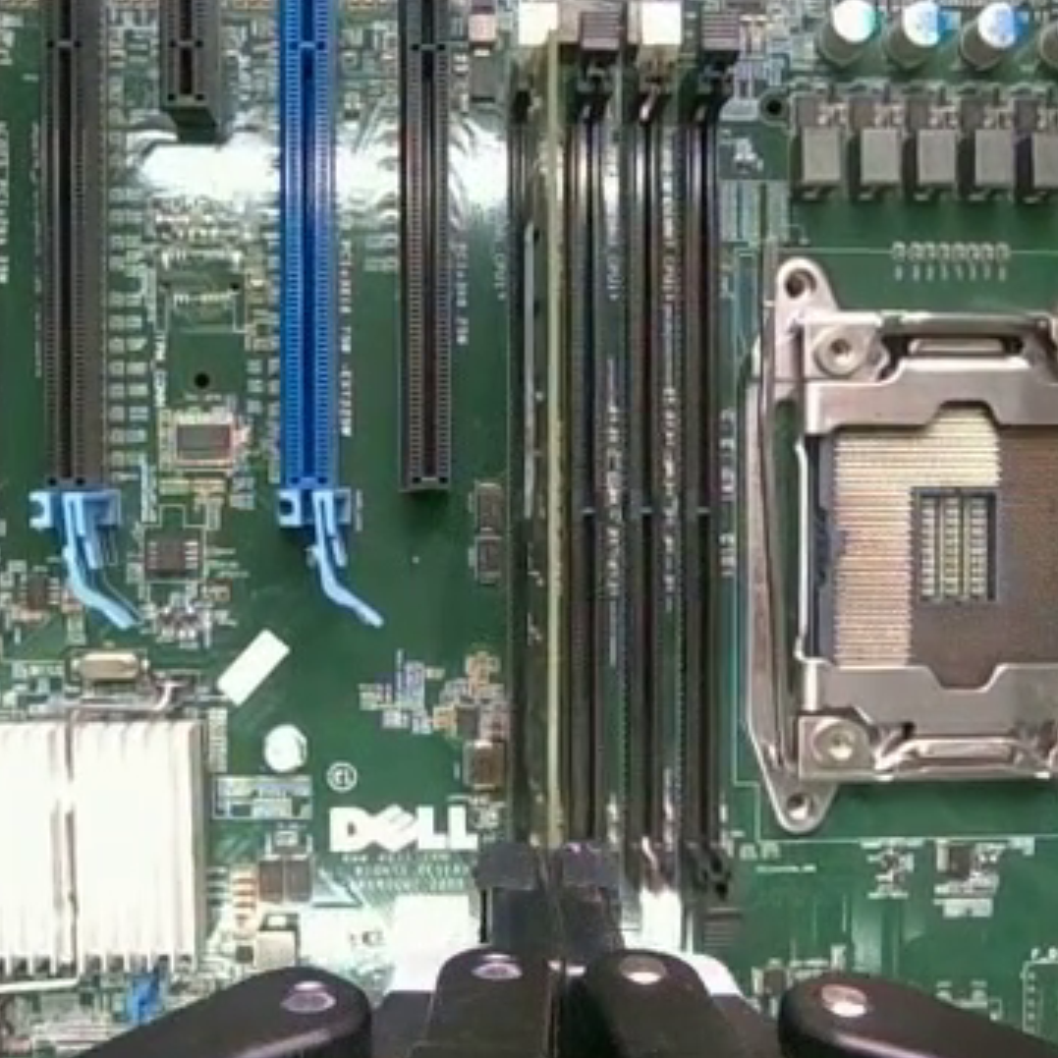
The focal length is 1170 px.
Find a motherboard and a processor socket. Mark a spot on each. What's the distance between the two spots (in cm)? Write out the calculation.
Motherboard: pixel (263, 157), depth ≈ 20.4 cm
Processor socket: pixel (959, 534), depth ≈ 20.8 cm
Difference in the image plane ≈ 14.1 cm
Depth difference = 20.8 - 20.4 = 0.4 cm
Total distance = √(difference in the image plane² + depth difference²) = √(14.1² + 0.4²) = 14.1 cm
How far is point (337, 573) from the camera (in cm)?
19.0
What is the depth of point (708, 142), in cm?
20.5
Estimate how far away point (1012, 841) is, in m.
0.21
